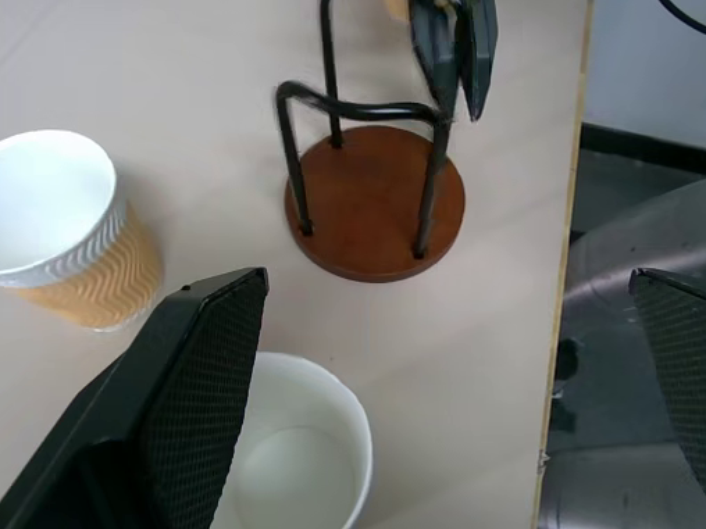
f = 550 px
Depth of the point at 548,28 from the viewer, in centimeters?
The depth is 38.1 centimeters.
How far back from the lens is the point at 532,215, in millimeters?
Roughly 318 millimeters.
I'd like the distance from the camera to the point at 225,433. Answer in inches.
3.3 inches, roughly.
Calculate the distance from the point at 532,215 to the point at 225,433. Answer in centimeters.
approx 27.1 centimeters
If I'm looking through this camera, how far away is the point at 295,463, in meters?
Roughly 0.263 meters from the viewpoint.
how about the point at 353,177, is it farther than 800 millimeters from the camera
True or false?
False.
